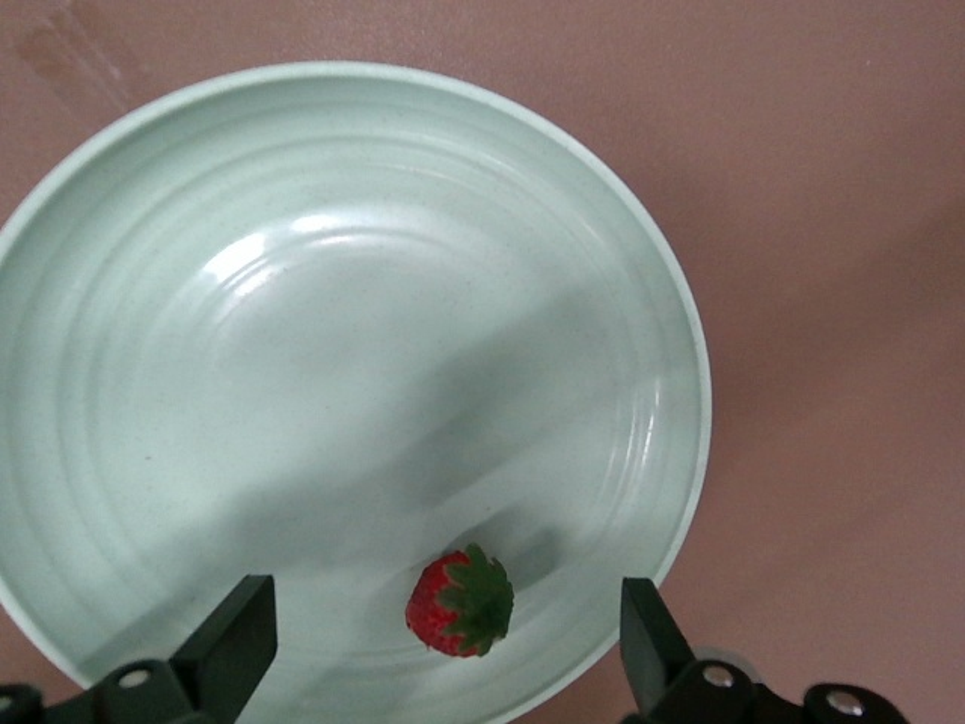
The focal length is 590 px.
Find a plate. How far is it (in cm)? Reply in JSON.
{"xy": [343, 325], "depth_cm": 16.9}
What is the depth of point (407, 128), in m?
0.151
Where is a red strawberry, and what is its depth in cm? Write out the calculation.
Location: (460, 604)
Endpoints: (429, 646), (496, 561)
Apparent size = √((496 − 429)² + (646 − 561)²) = 108 px
Actual size ≈ 3.3 cm
Depth = focal length × actual size / apparent size = 590 × 3.3 / 108 = 18.0 cm
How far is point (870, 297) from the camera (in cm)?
20.3
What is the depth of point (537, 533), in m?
0.193
